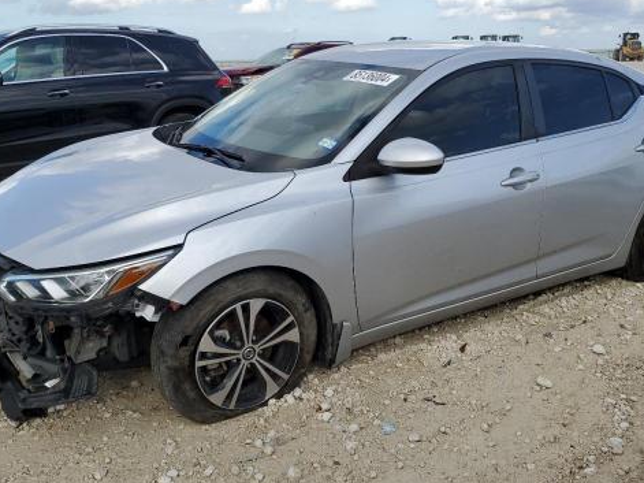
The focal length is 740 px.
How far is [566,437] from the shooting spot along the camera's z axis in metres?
3.30

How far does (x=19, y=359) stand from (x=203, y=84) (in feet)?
19.0

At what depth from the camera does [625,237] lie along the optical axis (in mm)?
4679

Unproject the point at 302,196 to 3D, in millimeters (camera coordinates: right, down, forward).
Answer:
(-87, -205, 3380)

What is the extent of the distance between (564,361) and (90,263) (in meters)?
2.50

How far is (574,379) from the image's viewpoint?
12.5ft

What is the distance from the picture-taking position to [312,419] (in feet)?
11.3

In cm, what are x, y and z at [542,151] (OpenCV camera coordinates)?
(123, -50, 413)

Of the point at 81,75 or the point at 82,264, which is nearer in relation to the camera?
the point at 82,264

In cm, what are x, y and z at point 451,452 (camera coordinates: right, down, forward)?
(56, 91, 321)

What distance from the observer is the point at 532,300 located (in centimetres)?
474

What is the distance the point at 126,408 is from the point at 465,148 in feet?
6.99

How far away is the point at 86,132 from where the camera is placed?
784 cm

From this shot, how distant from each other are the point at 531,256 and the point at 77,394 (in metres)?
2.51

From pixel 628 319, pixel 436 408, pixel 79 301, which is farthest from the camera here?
pixel 628 319

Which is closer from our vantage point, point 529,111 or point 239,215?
point 239,215

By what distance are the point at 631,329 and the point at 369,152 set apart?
6.67ft

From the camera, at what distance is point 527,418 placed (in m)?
3.46

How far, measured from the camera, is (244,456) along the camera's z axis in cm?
319

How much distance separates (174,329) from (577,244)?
8.28ft

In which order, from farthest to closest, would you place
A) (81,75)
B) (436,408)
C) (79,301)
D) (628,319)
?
(81,75) > (628,319) > (436,408) > (79,301)

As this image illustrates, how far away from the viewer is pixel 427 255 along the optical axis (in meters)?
3.72
